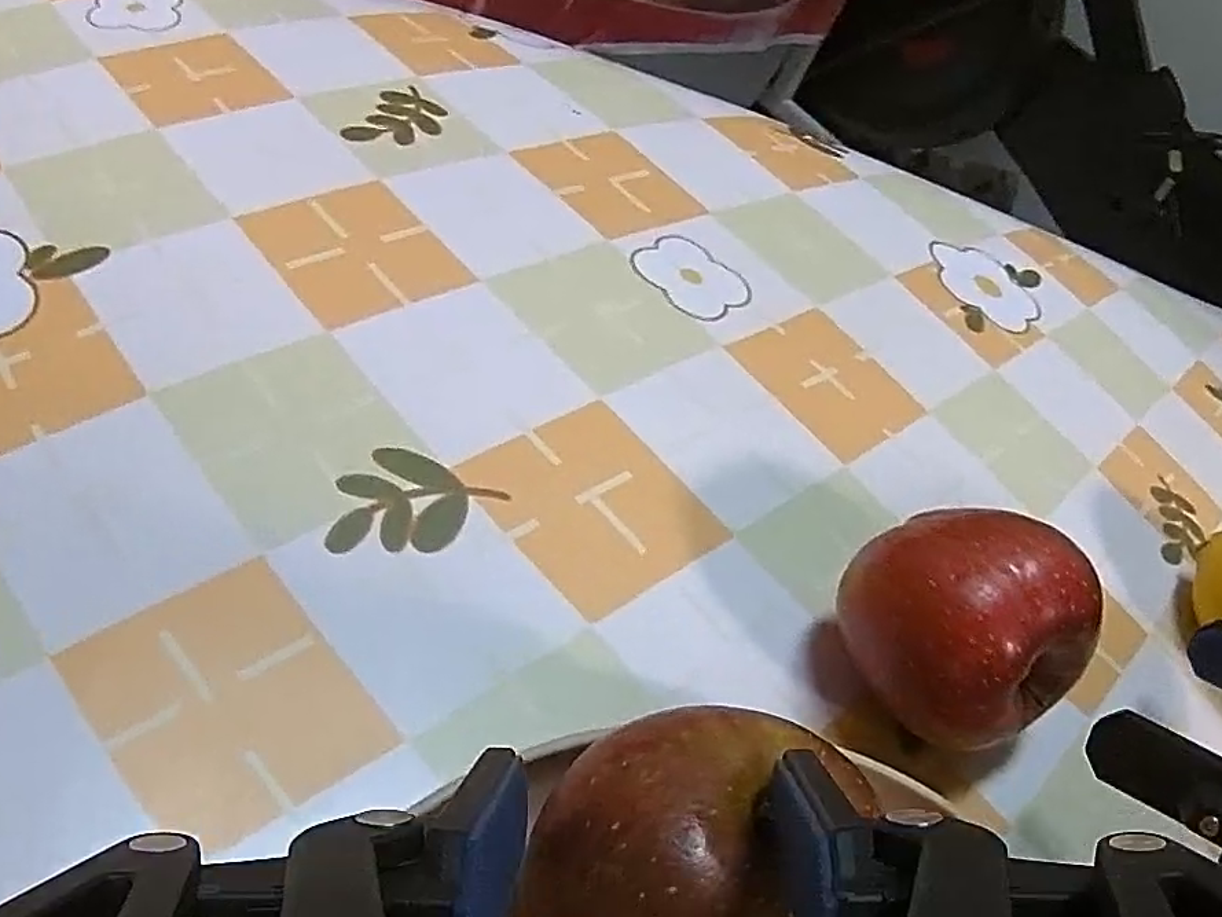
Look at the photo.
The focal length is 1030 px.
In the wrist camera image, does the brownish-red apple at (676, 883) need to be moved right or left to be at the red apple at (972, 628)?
right
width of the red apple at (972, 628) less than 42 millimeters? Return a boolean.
false
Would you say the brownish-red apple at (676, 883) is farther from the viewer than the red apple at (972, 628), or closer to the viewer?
closer
